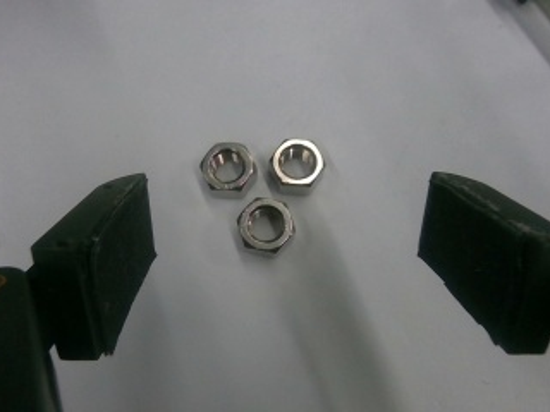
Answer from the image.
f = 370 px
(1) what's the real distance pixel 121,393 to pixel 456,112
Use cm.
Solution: Close to 18.1 centimetres.
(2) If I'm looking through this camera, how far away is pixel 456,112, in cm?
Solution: Approximately 17.1 centimetres.
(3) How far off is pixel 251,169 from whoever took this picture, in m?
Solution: 0.150 metres.
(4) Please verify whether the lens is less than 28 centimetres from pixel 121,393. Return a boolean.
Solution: true
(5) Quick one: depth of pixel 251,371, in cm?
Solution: Maybe 13.8 centimetres.
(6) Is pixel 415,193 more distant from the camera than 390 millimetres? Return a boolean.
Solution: false
